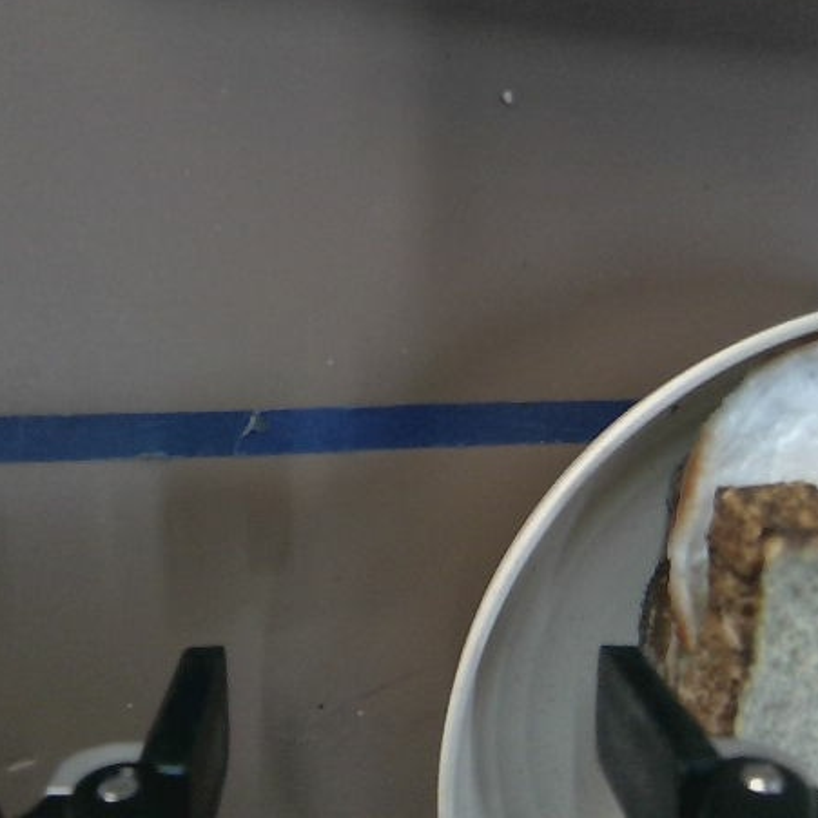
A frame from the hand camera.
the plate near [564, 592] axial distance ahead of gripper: 2.6 cm
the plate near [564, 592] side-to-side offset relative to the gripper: 3.6 cm right
